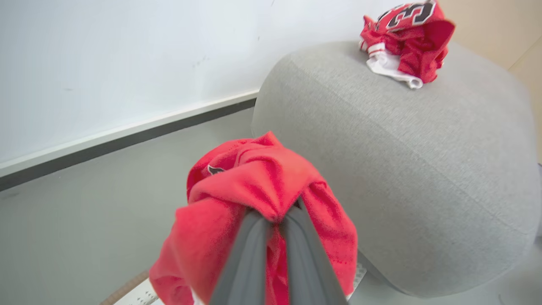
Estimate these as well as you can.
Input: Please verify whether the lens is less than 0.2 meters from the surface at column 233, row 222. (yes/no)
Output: yes
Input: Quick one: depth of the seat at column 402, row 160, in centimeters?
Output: 31.6
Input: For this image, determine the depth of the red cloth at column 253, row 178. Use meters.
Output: 0.087
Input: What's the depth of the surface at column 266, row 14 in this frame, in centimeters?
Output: 57.8
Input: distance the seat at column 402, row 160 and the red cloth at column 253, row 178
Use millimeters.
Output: 311
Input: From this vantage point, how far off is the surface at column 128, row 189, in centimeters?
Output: 50.5
